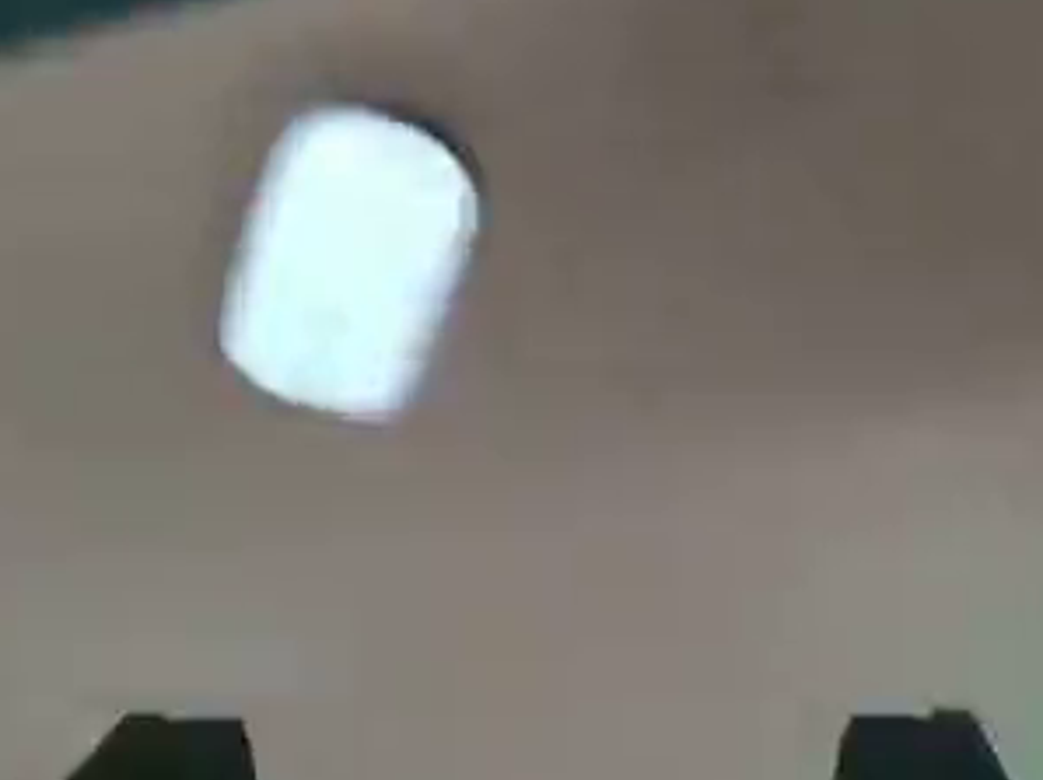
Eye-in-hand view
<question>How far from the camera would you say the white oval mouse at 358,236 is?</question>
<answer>40.5 cm</answer>
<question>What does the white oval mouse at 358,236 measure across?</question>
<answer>6.3 cm</answer>
